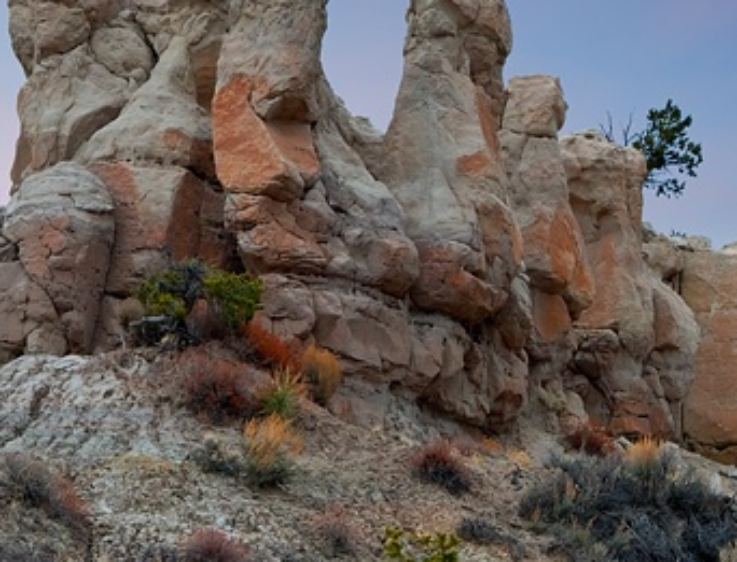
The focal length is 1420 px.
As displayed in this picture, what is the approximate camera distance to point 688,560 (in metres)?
18.5

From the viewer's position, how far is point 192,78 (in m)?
25.1

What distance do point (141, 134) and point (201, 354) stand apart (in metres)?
4.89

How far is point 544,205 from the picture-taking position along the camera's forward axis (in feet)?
92.5

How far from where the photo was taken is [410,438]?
22.3 m

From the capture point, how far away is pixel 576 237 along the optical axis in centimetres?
2871

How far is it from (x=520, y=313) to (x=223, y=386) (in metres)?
7.39

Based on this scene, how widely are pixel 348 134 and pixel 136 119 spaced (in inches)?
150

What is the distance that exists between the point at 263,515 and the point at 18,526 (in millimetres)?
2983

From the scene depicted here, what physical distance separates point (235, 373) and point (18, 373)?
3181mm

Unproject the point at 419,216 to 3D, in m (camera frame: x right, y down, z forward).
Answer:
(0.85, -1.09, 24.29)

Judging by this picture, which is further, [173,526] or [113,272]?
[113,272]

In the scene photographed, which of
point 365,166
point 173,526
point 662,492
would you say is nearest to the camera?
point 173,526

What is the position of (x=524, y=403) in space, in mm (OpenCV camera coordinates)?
(2900, 2287, 26433)

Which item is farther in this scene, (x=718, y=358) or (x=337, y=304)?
(x=718, y=358)

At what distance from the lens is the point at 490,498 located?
20.1 m

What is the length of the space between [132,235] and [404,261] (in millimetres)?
4388

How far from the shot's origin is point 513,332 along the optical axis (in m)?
25.5

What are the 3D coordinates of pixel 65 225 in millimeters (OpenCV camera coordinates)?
(-4701, -870, 21966)

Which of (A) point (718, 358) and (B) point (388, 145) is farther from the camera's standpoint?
(A) point (718, 358)

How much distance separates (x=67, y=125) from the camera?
24.9 m

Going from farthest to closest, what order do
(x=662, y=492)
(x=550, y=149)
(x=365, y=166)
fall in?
(x=550, y=149)
(x=365, y=166)
(x=662, y=492)

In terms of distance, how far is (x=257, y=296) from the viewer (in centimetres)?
2120
